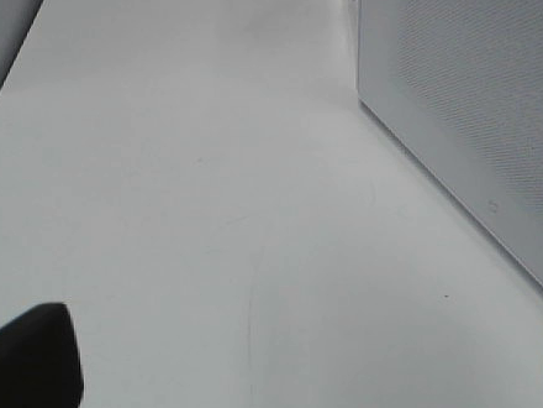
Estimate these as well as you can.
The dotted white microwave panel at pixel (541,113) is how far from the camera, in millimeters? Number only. 336
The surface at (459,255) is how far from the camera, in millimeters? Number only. 435
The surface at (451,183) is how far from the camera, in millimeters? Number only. 454
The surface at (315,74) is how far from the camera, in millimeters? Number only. 582
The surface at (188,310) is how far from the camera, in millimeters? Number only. 425
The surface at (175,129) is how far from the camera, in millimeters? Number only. 548
